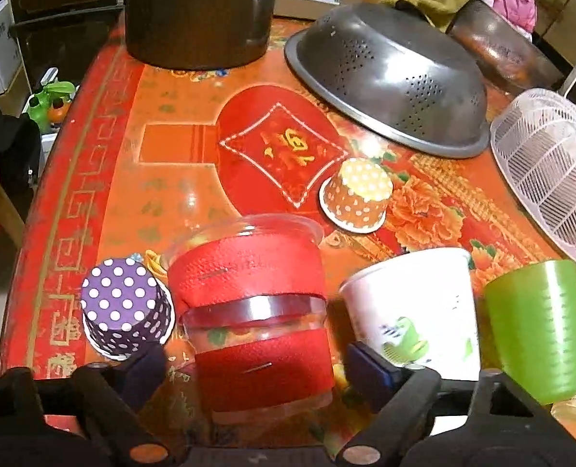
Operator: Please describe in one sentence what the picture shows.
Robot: The picture shows a gripper's dark fingers near several upside-down cups, with bowl-shaped kitchenware behind them on a red and orange patterned surface.
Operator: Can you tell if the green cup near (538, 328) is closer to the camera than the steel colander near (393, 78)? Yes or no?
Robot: yes
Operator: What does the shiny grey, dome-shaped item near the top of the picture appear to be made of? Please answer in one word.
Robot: Metal
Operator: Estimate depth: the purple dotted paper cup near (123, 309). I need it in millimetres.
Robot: 145 millimeters
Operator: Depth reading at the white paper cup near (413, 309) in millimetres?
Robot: 142 millimeters
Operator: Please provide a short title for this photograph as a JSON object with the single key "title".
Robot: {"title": "Assorted Cups and Kitchenware on a Patterned Surface"}
